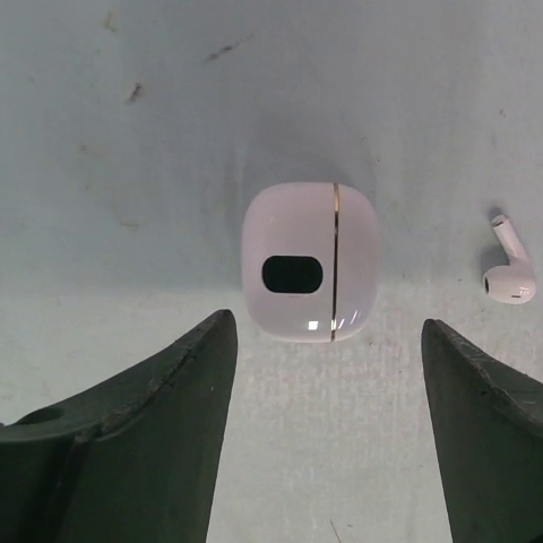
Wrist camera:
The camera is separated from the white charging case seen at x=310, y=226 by 14.8 cm.
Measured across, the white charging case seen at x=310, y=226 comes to 4.3 cm.
